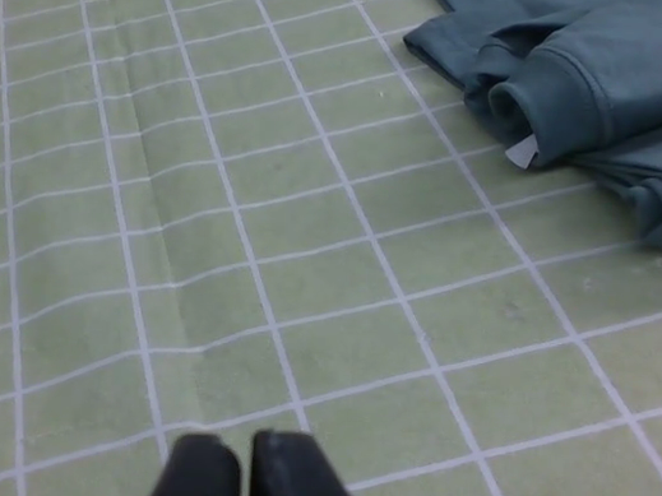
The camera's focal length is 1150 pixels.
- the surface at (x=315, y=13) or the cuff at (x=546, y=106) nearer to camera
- The cuff at (x=546, y=106).
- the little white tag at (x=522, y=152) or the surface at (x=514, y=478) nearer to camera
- The surface at (x=514, y=478).
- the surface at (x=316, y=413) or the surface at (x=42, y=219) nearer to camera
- The surface at (x=316, y=413).
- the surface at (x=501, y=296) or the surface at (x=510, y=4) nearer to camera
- The surface at (x=501, y=296).
